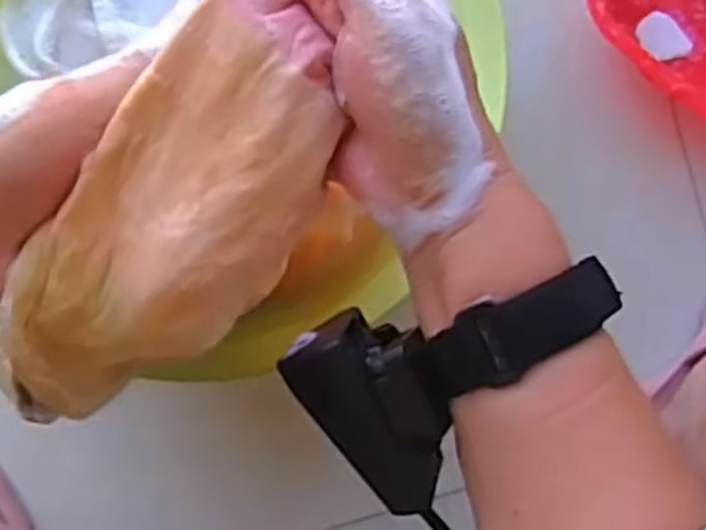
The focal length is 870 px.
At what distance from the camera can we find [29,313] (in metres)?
0.315

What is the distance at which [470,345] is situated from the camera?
29.0 cm

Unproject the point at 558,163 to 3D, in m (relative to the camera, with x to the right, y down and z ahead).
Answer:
(0.162, -0.080, 0.658)

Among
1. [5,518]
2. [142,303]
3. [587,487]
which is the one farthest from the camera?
[5,518]

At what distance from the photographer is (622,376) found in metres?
0.292

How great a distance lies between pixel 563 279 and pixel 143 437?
0.454m

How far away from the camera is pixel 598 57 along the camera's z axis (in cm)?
63.6

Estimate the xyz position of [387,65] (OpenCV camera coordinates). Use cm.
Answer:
(1.2, -6.4, 27.2)

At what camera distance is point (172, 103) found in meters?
0.296

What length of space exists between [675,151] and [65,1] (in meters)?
0.438

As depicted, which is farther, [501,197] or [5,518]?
[5,518]

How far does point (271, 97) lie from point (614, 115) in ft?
1.383

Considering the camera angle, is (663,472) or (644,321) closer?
(663,472)

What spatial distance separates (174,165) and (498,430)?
14.0 centimetres

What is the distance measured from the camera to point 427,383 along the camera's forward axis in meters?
0.296

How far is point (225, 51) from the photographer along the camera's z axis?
288 millimetres

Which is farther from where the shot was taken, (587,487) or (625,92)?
(625,92)

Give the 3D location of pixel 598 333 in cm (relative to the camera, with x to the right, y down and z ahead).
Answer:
(8.6, 2.3, 29.8)

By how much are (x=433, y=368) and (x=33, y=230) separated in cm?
14.0

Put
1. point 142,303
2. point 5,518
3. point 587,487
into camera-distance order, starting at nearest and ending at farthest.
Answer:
1. point 587,487
2. point 142,303
3. point 5,518

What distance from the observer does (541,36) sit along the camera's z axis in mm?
646

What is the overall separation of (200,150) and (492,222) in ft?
0.332

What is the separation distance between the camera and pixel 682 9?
0.633m
